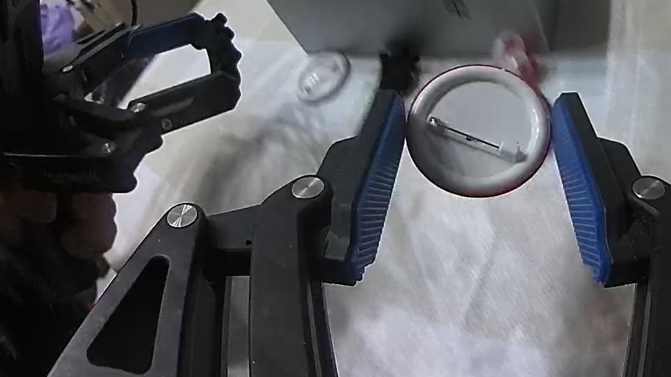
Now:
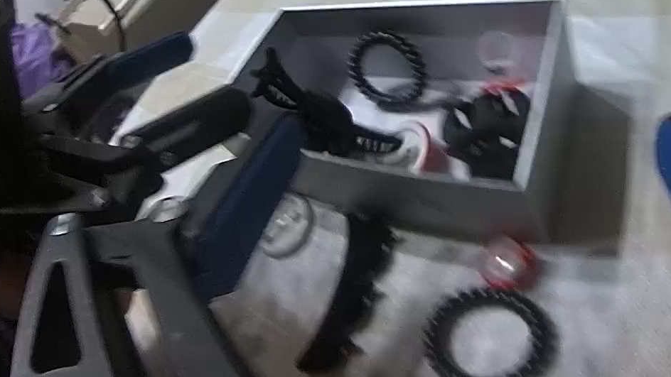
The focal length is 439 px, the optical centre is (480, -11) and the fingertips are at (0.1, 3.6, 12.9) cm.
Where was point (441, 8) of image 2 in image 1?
out of view
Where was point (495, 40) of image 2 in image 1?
out of view
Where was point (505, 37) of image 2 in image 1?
out of view
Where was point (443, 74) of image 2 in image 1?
out of view
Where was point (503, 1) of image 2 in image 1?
out of view
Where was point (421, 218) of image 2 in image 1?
[444, 46]
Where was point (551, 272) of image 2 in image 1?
[550, 73]
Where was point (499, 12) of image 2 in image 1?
out of view
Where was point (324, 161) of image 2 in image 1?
out of view
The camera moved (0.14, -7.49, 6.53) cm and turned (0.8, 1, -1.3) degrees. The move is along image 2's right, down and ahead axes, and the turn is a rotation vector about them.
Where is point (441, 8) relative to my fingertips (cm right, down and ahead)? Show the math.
Match in image 1: out of view, so can't triangulate
Depth by eye ≈ 22.5 cm
Right of the camera = (x - centre x) × depth / focal length = (441 - 480) × 22.5 / 439 = -2.0 cm
Down from the camera = (y - centre y) × depth / focal length = (8 - (-11)) × 22.5 / 439 = 1.0 cm
Offset = (right, down, depth) - fingertips = (-2.0, 1.0, 22.5) - (0.1, 3.6, 12.9) = (-2.1, -2.6, 9.6) cm
Between the fingers? no
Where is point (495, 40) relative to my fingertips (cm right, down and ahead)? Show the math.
Match in image 1: out of view, so can't triangulate
Depth by eye ≈ 22.4 cm
Right of the camera = (x - centre x) × depth / focal length = (495 - 480) × 22.4 / 439 = 0.8 cm
Down from the camera = (y - centre y) × depth / focal length = (40 - (-11)) × 22.4 / 439 = 2.6 cm
Offset = (right, down, depth) - fingertips = (0.8, 2.6, 22.4) - (0.1, 3.6, 12.9) = (0.7, -1.0, 9.5) cm
Between the fingers? no
